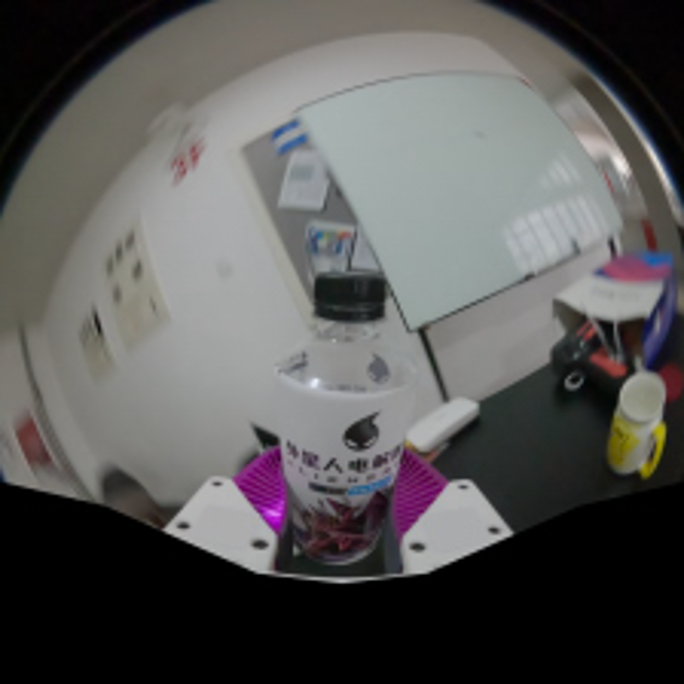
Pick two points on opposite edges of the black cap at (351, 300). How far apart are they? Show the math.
Real size ≈ 1.6 cm
Opposite edges: (351, 273), (351, 319)
Apparent size = 319 - 273 = 46 px
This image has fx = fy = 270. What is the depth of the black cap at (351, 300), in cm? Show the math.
Depth = focal length * real size / apparent size = 270 * 1.6 / 46 = 9.4 cm
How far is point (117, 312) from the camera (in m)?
1.30
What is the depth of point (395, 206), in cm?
68.5
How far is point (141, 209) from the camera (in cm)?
114.2
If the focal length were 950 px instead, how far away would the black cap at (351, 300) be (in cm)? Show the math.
Depth = focal length * real size / apparent size = 950 * 1.6 / 46 = 33.0 cm
